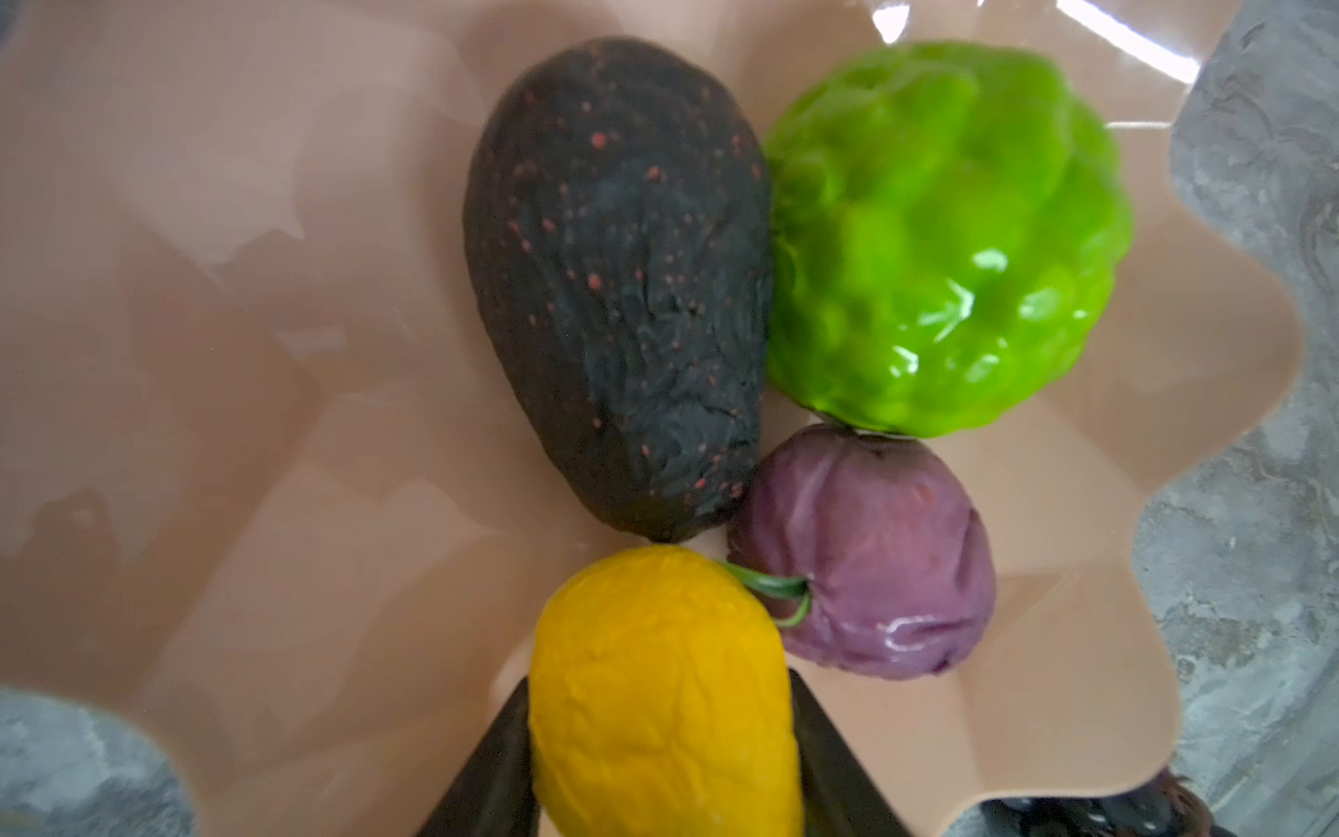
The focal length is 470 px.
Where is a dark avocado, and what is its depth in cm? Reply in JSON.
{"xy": [621, 190], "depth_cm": 6.9}
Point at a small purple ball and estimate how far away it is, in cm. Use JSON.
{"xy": [858, 515], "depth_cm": 9.3}
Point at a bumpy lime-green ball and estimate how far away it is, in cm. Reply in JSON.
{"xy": [955, 222], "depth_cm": 7.4}
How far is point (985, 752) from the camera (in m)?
0.124
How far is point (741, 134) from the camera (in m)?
0.076
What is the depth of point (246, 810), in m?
0.065
